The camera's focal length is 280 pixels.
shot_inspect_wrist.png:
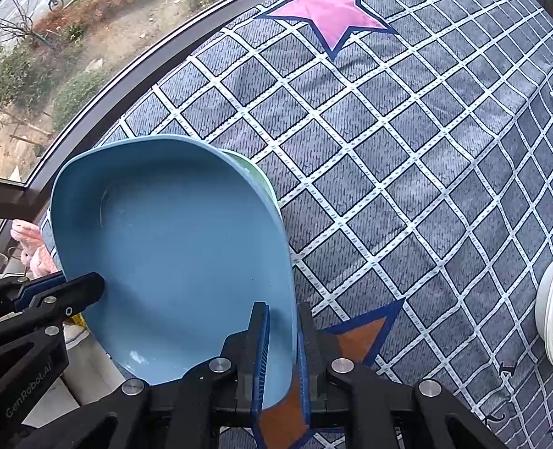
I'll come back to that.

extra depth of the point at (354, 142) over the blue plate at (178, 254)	0.061 m
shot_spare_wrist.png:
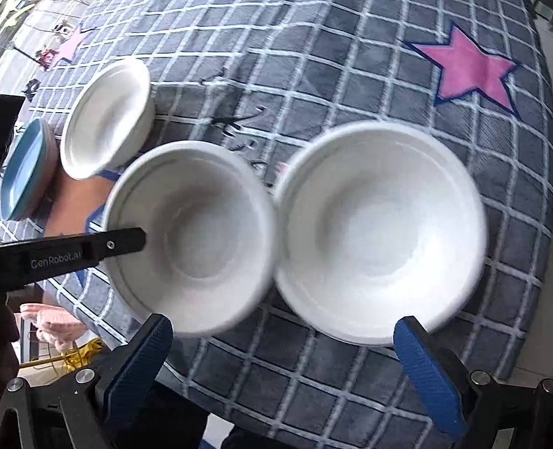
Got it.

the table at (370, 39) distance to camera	0.191 m
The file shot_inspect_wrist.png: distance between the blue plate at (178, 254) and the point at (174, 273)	0.011 m
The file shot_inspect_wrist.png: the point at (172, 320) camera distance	0.143 m
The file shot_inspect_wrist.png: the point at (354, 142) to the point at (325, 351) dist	0.159 m
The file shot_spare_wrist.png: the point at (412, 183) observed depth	0.161 m
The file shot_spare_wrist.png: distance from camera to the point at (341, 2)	0.202 m
